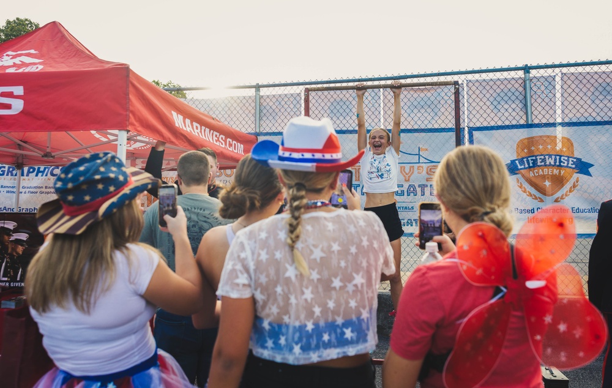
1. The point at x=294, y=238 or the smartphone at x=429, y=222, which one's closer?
the point at x=294, y=238
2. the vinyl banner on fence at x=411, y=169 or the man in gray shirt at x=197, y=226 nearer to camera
the man in gray shirt
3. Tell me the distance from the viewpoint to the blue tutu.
1.5m
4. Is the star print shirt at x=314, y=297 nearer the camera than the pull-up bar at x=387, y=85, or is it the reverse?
the star print shirt
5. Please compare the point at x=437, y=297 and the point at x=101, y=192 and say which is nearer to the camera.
the point at x=437, y=297
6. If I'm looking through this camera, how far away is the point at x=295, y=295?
1.4m
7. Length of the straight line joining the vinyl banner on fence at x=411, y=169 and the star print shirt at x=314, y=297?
3.1m
